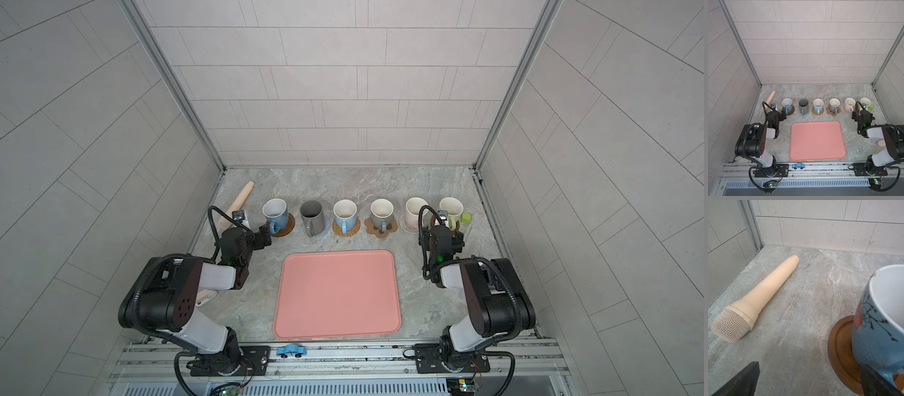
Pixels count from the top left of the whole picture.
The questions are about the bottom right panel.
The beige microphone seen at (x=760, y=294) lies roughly 15 cm from the fingertips.
